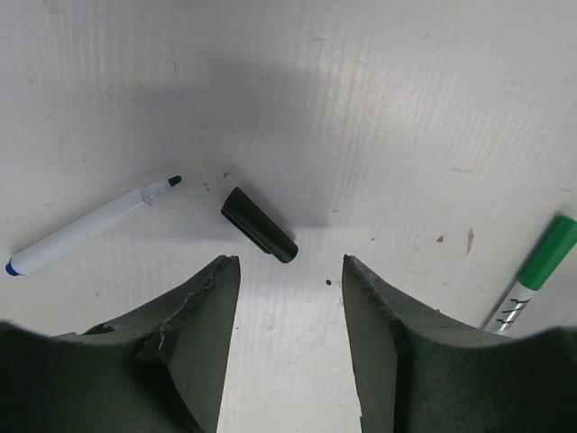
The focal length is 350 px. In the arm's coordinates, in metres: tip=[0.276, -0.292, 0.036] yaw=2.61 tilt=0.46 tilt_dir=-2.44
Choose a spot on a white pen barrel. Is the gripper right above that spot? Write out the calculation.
White pen barrel: pixel (73, 234)
Going straight down, the gripper lands at: (284, 247)
Offset right in the picture: about -0.091 m
Offset up in the picture: about 0.010 m
Picture right, in the arm's axes = (cos(yaw), sin(yaw)) = (cos(2.61), sin(2.61)) = (-0.862, 0.507)
Picture up, in the arm's axes = (-sin(yaw), cos(yaw)) = (-0.507, -0.862)
Move = offset right * picture right + offset up * picture up = -0.091 * (-0.862, 0.507) + 0.010 * (-0.507, -0.862) = (0.073, -0.055) m
Target = tip + move = (0.276, -0.292) + (0.073, -0.055) = (0.349, -0.347) m
Distance to move = sqrt(0.073^2 + (-0.055)^2) = 0.091 m
Lined up (within 0.02 m)? 0.091 >= 0.02, so no
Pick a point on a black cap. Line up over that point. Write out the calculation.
Black cap: pixel (239, 209)
Going straight down, the gripper lands at: (284, 247)
Offset right in the picture: about -0.020 m
Offset up in the picture: about 0.020 m
Picture right, in the arm's axes = (cos(yaw), sin(yaw)) = (cos(2.61), sin(2.61)) = (-0.862, 0.507)
Picture up, in the arm's axes = (-sin(yaw), cos(yaw)) = (-0.507, -0.862)
Move = offset right * picture right + offset up * picture up = -0.020 * (-0.862, 0.507) + 0.020 * (-0.507, -0.862) = (0.007, -0.027) m
Target = tip + move = (0.276, -0.292) + (0.007, -0.027) = (0.283, -0.319) m
Distance to move = sqrt(0.007^2 + (-0.027)^2) = 0.028 m
Lined up to begin with (within 0.02 m)? 0.028 >= 0.02, so no
